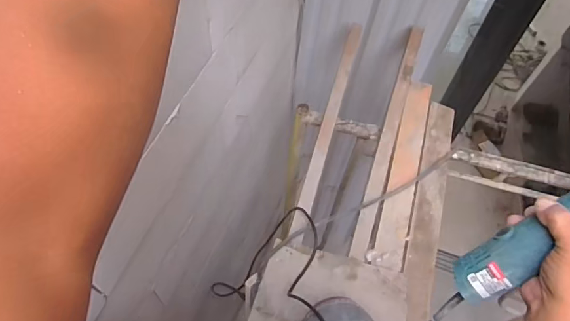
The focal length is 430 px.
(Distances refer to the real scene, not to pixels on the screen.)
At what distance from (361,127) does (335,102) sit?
0.350 ft

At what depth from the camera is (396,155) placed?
1.127 m

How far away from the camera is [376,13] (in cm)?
141.0

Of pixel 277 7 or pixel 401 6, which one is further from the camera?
pixel 401 6

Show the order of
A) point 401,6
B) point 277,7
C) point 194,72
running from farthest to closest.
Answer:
point 401,6
point 277,7
point 194,72

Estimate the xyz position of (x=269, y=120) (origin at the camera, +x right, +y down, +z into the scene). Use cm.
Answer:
(-5.9, -15.2, 163.1)

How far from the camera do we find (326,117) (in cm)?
119.1

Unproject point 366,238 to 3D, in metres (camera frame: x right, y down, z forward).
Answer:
(0.192, 0.183, 1.000)

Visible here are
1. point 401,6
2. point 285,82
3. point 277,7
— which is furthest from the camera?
point 285,82

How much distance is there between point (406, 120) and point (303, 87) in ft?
2.270

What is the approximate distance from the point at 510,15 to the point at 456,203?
1391mm

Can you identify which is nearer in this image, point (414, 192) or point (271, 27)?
point (414, 192)

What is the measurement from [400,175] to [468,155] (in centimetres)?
26.3

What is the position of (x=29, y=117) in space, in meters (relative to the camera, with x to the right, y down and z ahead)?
(-0.105, -0.018, 0.175)

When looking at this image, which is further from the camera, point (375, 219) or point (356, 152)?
point (356, 152)

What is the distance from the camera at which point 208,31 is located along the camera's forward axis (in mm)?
853

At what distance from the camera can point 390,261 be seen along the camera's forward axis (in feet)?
3.220

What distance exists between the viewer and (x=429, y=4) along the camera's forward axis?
4.305ft

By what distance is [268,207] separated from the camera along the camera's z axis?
6.576ft

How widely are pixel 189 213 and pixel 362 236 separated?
0.453 metres

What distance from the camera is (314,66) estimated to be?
5.566ft

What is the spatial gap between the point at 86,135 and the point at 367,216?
89.7cm

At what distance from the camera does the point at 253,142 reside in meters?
1.503
